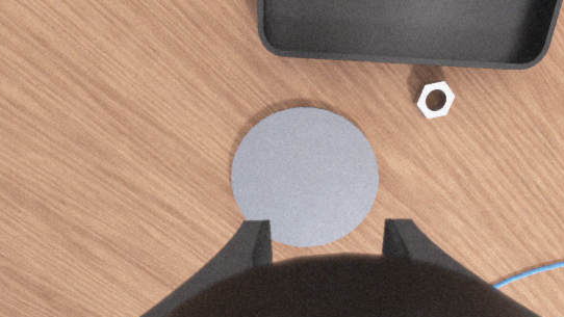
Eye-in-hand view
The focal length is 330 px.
<question>Next target the nut: what gripper-frame move gets the fingertips there?
(A) 7.3 centimetres right; 2.4 centimetres up; 11.4 centimetres forward
(B) 7.3 centimetres left; 2.4 centimetres up; 11.4 centimetres forward
(C) 7.3 centimetres left; 2.4 centimetres down; 11.4 centimetres forward
(D) 7.3 centimetres right; 2.4 centimetres down; 11.4 centimetres forward</question>
<answer>(A)</answer>
<question>gripper has to go left to reach the tray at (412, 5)?
(A) Yes
(B) No</question>
<answer>(B)</answer>
<question>In 3D, how far are the fingertips from the point at (548, 35)?
(A) 25.2 centimetres
(B) 17.1 centimetres
(C) 11.6 centimetres
(D) 7.9 centimetres</question>
<answer>(B)</answer>
<question>How far forward must the end effector still travel before its fingertips come level with the tray?
(A) 23.1 centimetres
(B) 11.9 centimetres</question>
<answer>(B)</answer>
<question>Relative move from jaws to the point at (487, 59)?
(A) 9.7 centimetres left; 4.7 centimetres down; 11.8 centimetres forward
(B) 9.7 centimetres left; 4.7 centimetres up; 11.8 centimetres forward
(C) 9.7 centimetres right; 4.7 centimetres up; 11.8 centimetres forward
(D) 9.7 centimetres right; 4.7 centimetres down; 11.8 centimetres forward</question>
<answer>(C)</answer>
